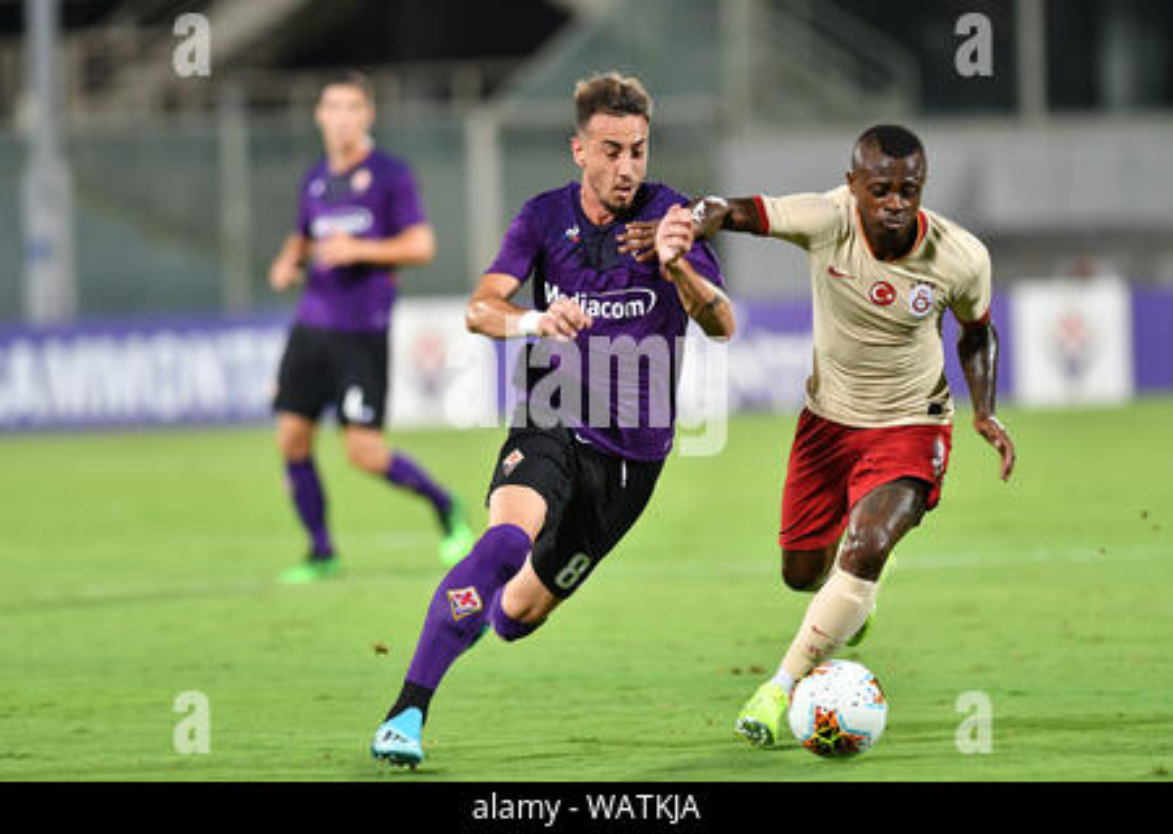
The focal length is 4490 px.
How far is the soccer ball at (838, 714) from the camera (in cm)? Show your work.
Opposite edges: (787, 710), (888, 709)
True span ≈ 31.3 cm
Span in the image = √((888 − 787)² + (710 − 709)²) = 101 px
Distance from the camera = focal length × true span ÷ span in the image = 4490 × 31.3 ÷ 101 = 1391.5 cm
